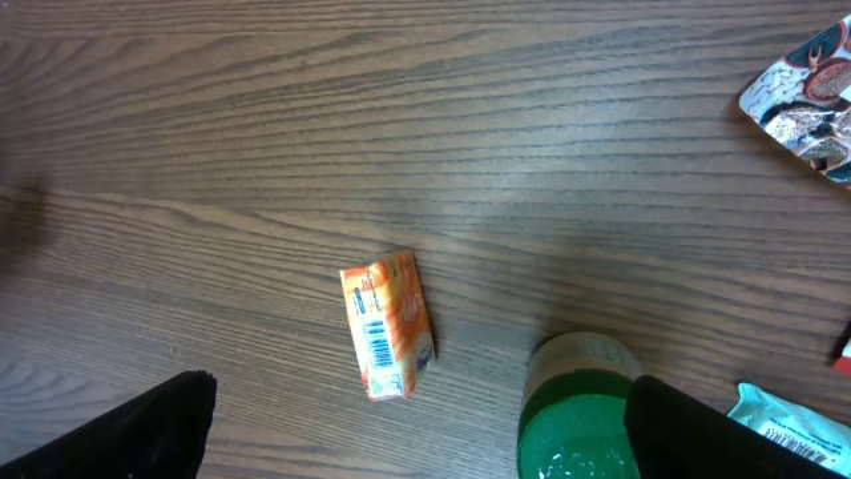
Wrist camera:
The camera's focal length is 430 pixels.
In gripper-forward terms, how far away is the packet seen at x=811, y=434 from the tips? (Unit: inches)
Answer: 3.0
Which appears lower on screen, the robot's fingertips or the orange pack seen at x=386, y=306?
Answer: the robot's fingertips
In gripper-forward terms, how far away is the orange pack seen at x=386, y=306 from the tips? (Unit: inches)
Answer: 4.6
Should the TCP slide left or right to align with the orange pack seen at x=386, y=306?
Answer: left
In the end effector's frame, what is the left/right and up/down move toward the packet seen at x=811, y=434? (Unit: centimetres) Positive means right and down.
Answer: [+18.4, +9.7]
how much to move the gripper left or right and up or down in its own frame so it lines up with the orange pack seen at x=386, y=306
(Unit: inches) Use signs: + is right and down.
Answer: [-0.8, +2.2]
